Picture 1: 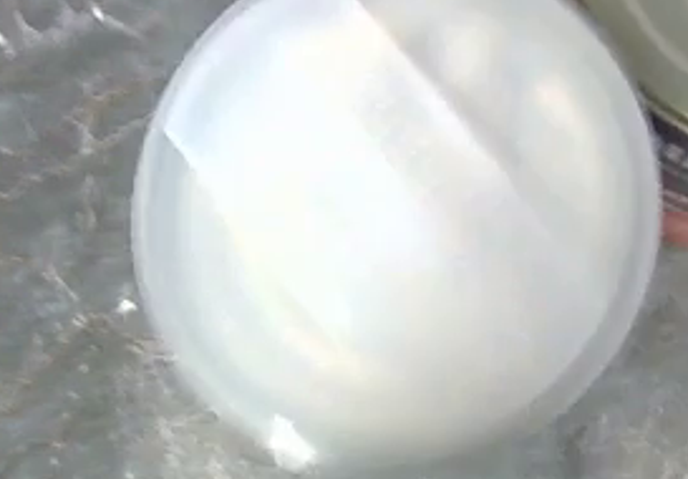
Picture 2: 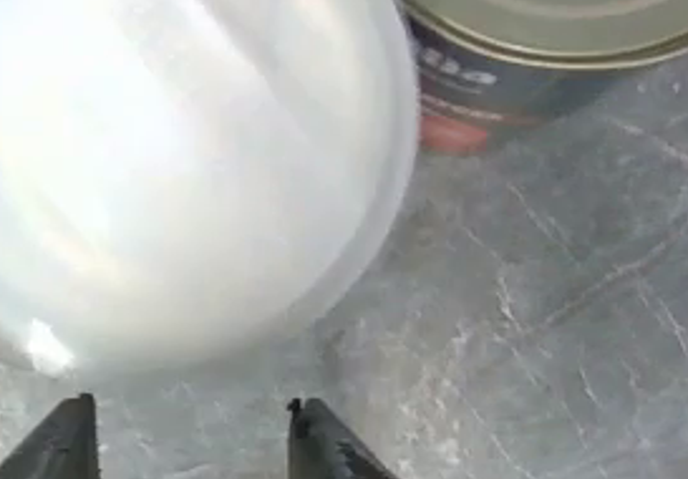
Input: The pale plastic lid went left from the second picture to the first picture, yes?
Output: no
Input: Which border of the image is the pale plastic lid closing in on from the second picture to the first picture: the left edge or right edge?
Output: right edge
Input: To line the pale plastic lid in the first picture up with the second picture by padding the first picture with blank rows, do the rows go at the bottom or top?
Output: bottom
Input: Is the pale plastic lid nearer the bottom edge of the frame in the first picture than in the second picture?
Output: yes
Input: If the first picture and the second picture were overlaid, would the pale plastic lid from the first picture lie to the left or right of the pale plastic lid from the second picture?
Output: right
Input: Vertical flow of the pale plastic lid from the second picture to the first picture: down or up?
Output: down
